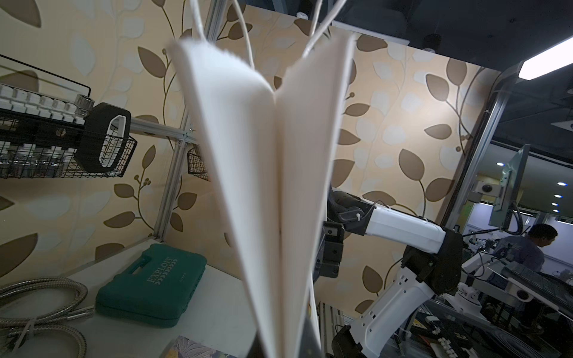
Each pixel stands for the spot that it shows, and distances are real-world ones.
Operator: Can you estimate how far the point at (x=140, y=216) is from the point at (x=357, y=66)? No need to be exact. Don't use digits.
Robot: ninety-four centimetres
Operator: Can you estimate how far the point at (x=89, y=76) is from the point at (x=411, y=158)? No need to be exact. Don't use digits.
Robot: ninety-four centimetres
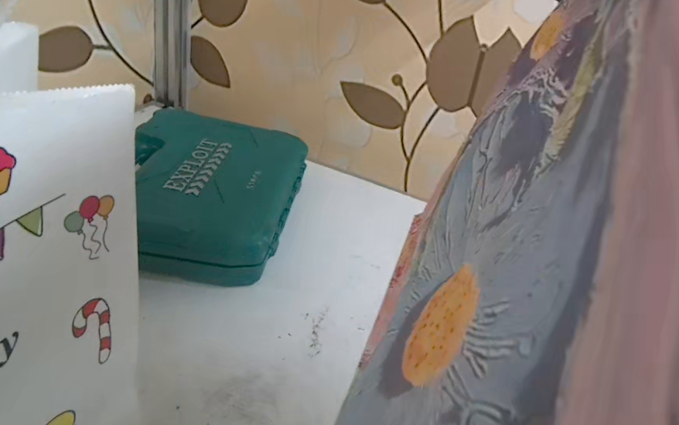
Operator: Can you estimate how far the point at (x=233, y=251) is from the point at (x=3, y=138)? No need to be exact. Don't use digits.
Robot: thirty-one centimetres
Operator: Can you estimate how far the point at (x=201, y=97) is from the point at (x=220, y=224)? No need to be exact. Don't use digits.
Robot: forty-three centimetres
